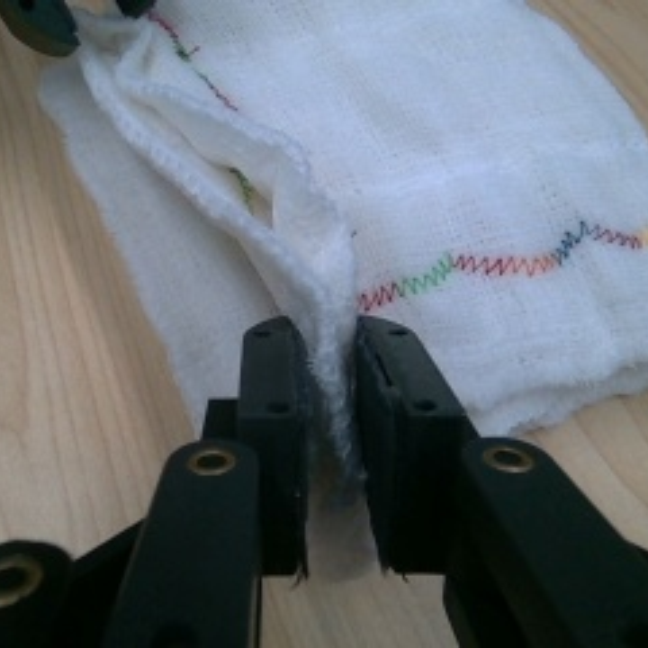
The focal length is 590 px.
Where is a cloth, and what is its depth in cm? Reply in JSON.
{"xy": [379, 157], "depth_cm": 13.1}
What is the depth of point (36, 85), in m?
0.168
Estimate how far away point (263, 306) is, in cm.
11.4
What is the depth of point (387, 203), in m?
0.123
